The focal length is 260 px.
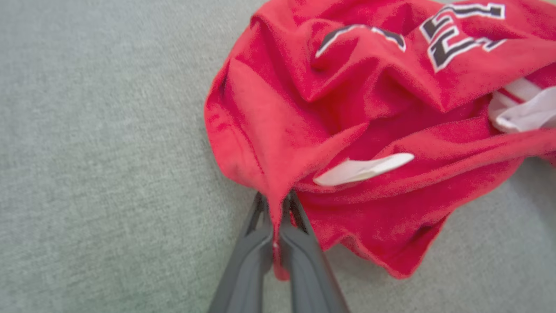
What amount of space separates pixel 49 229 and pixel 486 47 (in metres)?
0.245

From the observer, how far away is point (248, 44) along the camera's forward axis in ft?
0.500

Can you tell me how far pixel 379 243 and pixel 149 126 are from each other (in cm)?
13.0

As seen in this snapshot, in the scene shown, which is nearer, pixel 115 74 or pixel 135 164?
pixel 135 164

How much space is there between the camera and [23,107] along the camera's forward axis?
12.3 centimetres

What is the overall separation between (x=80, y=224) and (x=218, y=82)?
0.093 meters

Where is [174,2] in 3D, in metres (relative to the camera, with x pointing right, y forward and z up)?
(-0.081, 0.205, 0.120)

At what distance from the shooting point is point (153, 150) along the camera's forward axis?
0.412 feet

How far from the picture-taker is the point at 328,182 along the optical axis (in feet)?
0.365

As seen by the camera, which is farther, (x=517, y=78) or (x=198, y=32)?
(x=198, y=32)

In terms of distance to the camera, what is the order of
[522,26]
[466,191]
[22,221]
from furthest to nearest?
[522,26] > [466,191] > [22,221]

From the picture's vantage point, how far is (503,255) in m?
0.153

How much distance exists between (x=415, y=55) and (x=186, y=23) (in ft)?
0.517

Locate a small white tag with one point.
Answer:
[362, 169]

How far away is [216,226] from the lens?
11.4 centimetres

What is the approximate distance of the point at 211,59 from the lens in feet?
0.561

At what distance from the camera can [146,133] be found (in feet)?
0.425

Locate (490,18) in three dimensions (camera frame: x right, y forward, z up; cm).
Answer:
(13.7, 17.0, 8.9)
